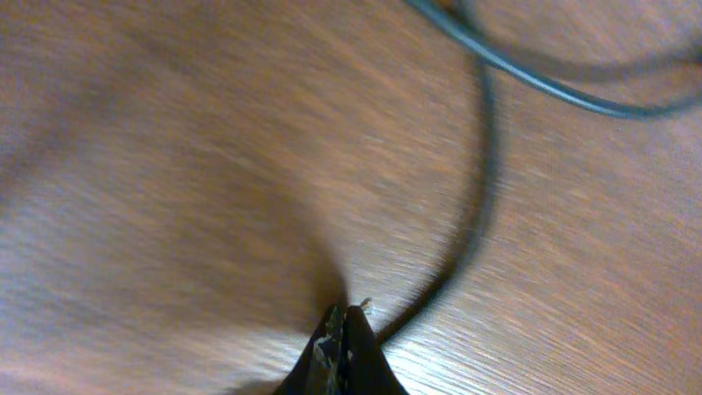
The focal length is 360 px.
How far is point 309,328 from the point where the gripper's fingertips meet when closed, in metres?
0.011

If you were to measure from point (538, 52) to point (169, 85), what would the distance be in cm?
10.2

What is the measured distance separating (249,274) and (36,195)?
49 millimetres

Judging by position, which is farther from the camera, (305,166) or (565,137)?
(565,137)

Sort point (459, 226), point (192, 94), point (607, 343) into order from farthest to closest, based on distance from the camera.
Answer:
point (607, 343) > point (459, 226) > point (192, 94)

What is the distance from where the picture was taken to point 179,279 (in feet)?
0.285

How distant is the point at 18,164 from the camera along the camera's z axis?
0.075m

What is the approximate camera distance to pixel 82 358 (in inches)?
3.28

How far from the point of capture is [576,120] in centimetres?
11.4

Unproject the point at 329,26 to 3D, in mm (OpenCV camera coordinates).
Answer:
(-6, -43, 88)

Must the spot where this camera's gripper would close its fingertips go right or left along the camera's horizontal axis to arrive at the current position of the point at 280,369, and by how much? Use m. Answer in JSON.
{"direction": "left", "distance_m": 0.019}

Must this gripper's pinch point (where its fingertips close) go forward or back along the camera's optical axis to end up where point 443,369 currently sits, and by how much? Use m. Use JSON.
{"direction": "forward", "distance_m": 0.018}

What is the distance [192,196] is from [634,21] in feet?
0.475

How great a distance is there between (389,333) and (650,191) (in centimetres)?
10.8

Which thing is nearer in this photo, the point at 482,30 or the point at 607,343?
the point at 482,30

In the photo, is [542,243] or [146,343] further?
[542,243]

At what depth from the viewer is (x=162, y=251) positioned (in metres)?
0.085

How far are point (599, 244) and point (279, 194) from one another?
0.112 meters

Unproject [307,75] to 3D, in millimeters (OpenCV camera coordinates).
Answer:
(-11, -31, 89)

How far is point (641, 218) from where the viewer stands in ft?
0.421

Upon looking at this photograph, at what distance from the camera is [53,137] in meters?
0.076

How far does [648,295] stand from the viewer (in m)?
0.135

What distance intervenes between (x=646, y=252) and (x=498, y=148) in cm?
7.9

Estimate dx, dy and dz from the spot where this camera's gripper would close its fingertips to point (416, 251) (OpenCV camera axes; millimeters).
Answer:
(20, -18, 9)

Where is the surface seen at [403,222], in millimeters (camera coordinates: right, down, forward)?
(15, 7, 102)

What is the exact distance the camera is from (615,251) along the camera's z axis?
0.127 m

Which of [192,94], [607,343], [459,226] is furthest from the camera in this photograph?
[607,343]
